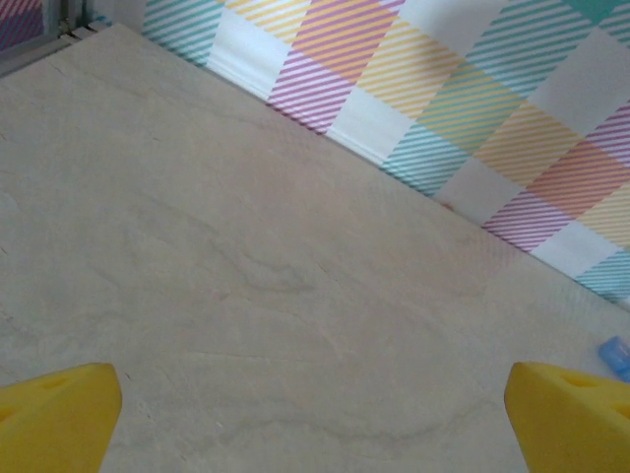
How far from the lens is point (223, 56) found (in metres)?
0.477

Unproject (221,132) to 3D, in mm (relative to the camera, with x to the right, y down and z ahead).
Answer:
(-96, -116, 426)

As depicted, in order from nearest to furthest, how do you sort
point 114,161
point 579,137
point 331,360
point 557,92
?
1. point 331,360
2. point 114,161
3. point 557,92
4. point 579,137

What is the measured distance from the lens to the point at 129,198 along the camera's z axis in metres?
0.320

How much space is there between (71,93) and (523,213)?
0.559 meters

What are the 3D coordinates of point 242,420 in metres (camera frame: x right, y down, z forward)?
(-0.044, 0.121, 0.255)

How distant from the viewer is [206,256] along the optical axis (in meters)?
0.319

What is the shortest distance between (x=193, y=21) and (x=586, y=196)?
540mm

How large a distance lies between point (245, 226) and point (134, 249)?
10.1 centimetres

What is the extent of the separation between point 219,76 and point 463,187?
0.355m

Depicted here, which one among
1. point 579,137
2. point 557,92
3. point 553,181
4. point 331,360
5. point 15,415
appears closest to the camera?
point 15,415

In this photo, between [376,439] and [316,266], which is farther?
[316,266]

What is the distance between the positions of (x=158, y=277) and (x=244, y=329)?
75 mm

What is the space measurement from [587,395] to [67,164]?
0.359m

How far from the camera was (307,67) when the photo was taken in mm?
466

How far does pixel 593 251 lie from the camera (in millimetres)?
550

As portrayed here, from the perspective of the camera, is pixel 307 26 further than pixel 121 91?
Yes

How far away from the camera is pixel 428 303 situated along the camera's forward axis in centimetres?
40.7

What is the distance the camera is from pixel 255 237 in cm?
35.5

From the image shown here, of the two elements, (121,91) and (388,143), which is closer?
(121,91)

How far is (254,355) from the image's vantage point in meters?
0.286

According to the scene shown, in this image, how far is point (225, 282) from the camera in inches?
12.31

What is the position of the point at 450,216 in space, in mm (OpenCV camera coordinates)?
(195, -30, 535)
